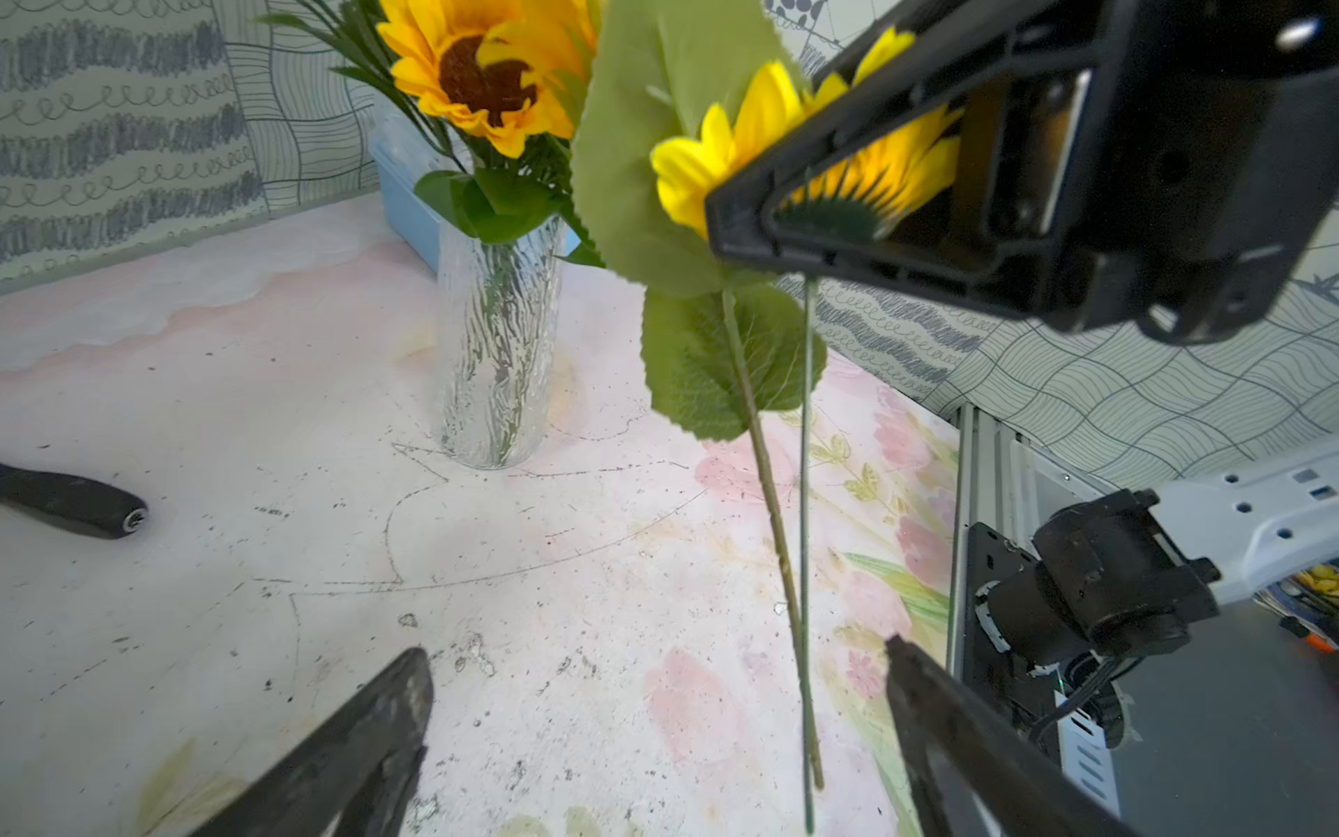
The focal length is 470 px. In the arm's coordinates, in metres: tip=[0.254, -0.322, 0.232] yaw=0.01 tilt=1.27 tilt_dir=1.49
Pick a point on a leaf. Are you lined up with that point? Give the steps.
Leaf: at (696, 363)
Going straight down, the gripper lands at: (546, 818)
Error right in the image ~ 0.009 m
Error up in the image ~ 0.078 m
Image right, in the arm's axes = (cos(yaw), sin(yaw)) = (cos(0.01), sin(0.01)) = (1.000, 0.010)
Image up, in the arm's axes = (-sin(yaw), cos(yaw)) = (-0.010, 1.000)
Move = error right * image right + error up * image up = 0.009 * (1.000, 0.010) + 0.078 * (-0.010, 1.000) = (0.008, 0.078) m
New position = tip + move = (0.254, -0.322) + (0.008, 0.078) = (0.262, -0.244) m
Distance to move = sqrt(0.008**2 + 0.078**2) = 0.078 m
Lined up (within 0.02 m)? 0.078 >= 0.02, so no
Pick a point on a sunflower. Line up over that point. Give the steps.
Sunflower: at (713, 155)
Going straight down, the gripper lands at: (546, 818)
Error right in the image ~ -0.004 m
Error up in the image ~ 0.088 m
Image right, in the arm's axes = (cos(yaw), sin(yaw)) = (cos(0.01), sin(0.01)) = (1.000, 0.010)
Image up, in the arm's axes = (-sin(yaw), cos(yaw)) = (-0.010, 1.000)
Move = error right * image right + error up * image up = -0.004 * (1.000, 0.010) + 0.088 * (-0.010, 1.000) = (-0.005, 0.088) m
New position = tip + move = (0.254, -0.322) + (-0.005, 0.088) = (0.249, -0.234) m
Distance to move = sqrt((-0.005)**2 + 0.088**2) = 0.088 m
Lined up before moving (within 0.02 m)? 0.088 >= 0.02, so no
